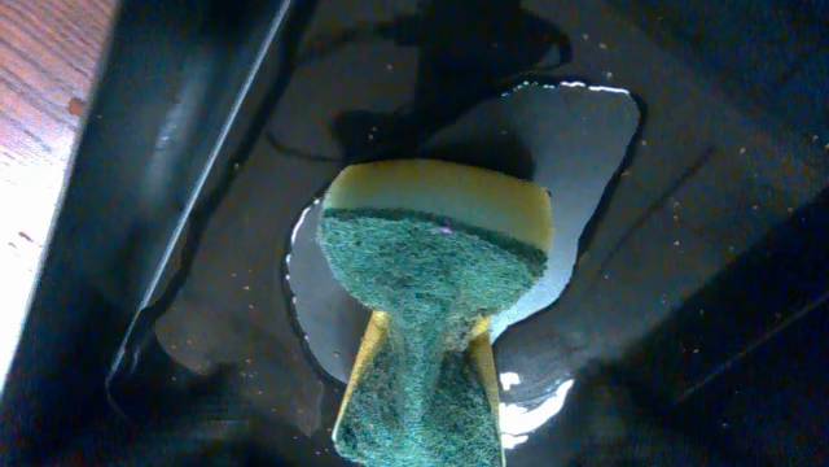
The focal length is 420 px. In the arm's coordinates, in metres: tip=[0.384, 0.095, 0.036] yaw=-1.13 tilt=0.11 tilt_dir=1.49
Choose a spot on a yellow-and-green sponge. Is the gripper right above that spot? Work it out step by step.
Yellow-and-green sponge: at (434, 247)
Spot straight below the gripper: (417, 347)
Offset right in the picture: about 0.003 m
Offset up in the picture: about 0.030 m
Picture right, in the arm's axes = (cos(yaw), sin(yaw)) = (cos(-1.13), sin(-1.13)) = (0.427, -0.904)
Picture up, in the arm's axes = (-sin(yaw), cos(yaw)) = (0.904, 0.427)
Move = offset right * picture right + offset up * picture up = 0.003 * (0.427, -0.904) + 0.030 * (0.904, 0.427) = (0.028, 0.010) m
New position = tip + move = (0.384, 0.095) + (0.028, 0.010) = (0.412, 0.105) m
Length of the move = sqrt(0.028^2 + 0.010^2) = 0.030 m
Lined up (within 0.02 m)? 0.030 >= 0.02, so no
